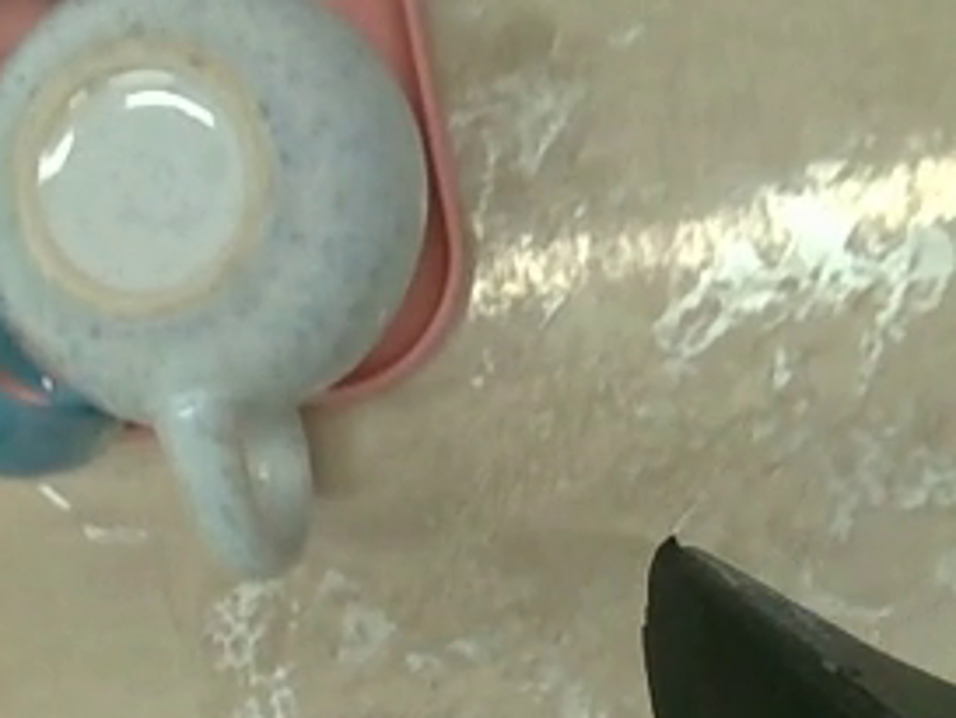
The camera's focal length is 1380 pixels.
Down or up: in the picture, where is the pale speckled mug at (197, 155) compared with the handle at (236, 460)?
up
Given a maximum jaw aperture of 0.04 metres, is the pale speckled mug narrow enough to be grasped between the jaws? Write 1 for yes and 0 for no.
0
